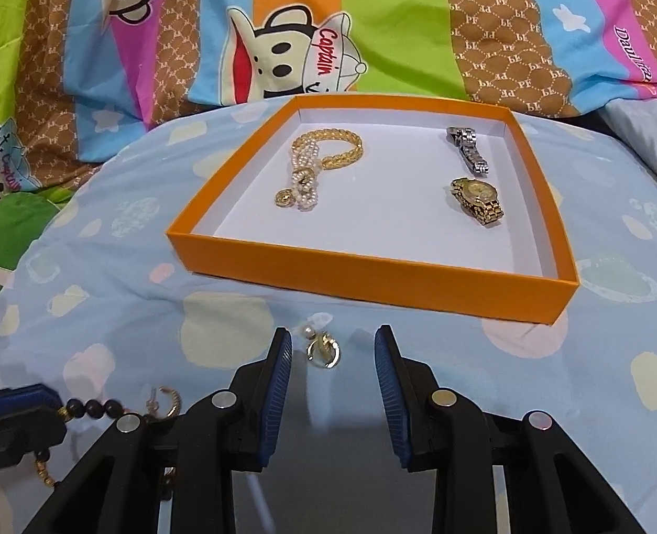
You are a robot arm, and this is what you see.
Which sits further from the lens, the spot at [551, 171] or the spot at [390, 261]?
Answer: the spot at [551, 171]
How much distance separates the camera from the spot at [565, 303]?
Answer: about 11.6 cm
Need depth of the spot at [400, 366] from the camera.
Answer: about 9.3 cm
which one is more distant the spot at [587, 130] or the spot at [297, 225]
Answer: the spot at [587, 130]
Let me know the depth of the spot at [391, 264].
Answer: about 12.9 cm
